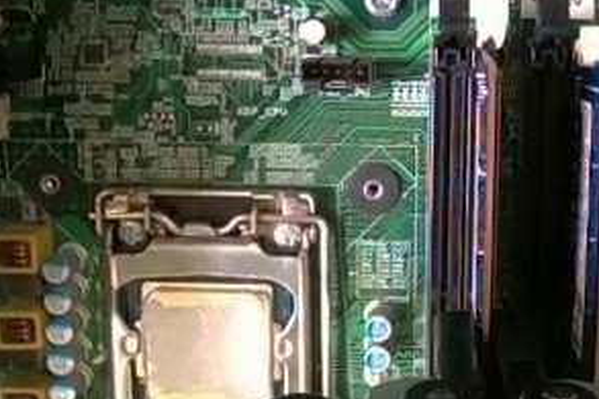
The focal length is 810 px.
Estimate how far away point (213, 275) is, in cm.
18.5
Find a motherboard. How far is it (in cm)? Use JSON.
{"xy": [90, 213], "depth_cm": 18.6}
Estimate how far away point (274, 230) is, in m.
0.186
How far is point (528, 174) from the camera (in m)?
0.165
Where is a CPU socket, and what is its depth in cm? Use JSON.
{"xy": [219, 297], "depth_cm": 18.5}
